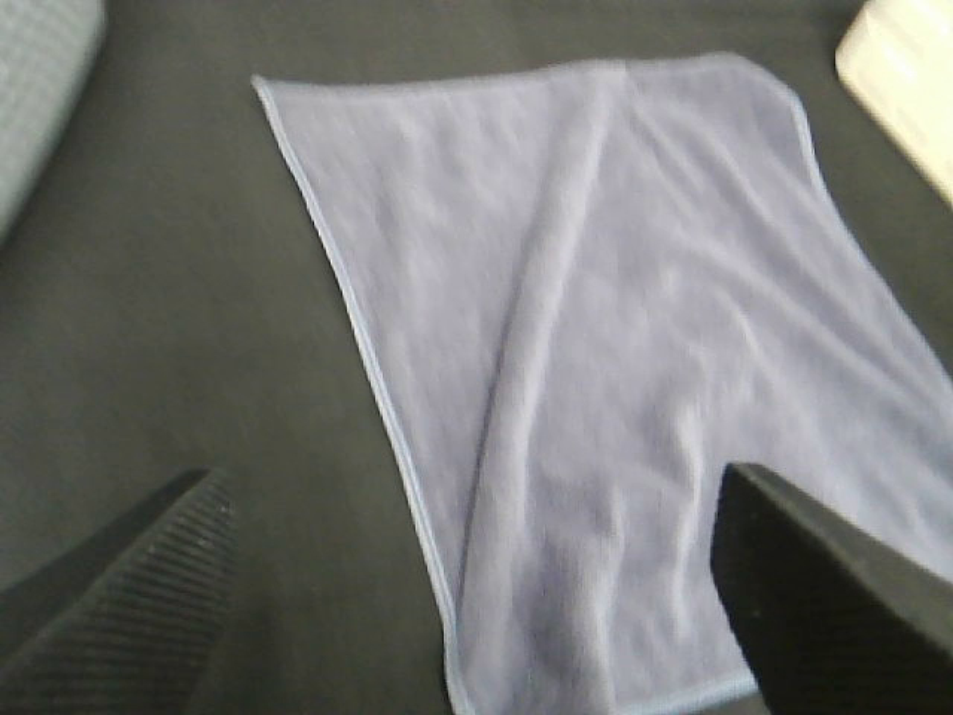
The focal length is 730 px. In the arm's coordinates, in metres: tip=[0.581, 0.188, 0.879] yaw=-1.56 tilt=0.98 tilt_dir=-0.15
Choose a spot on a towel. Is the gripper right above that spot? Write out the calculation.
Towel: at (611, 289)
Going straight down, the gripper lands at: (354, 674)
Error right in the picture ~ 0.107 m
Error up in the picture ~ 0.175 m
Picture right, in the arm's axes = (cos(yaw), sin(yaw)) = (cos(-1.56), sin(-1.56)) = (0.011, -1.000)
Picture up, in the arm's axes = (-sin(yaw), cos(yaw)) = (1.000, 0.011)
Move = error right * picture right + error up * picture up = 0.107 * (0.011, -1.000) + 0.175 * (1.000, 0.011) = (0.176, -0.105) m
Target = tip + move = (0.581, 0.188) + (0.176, -0.105) = (0.757, 0.083) m
Distance to move = sqrt(0.176**2 + (-0.105)**2) = 0.205 m
Lined up (within 0.02 m)? 0.205 >= 0.02, so no
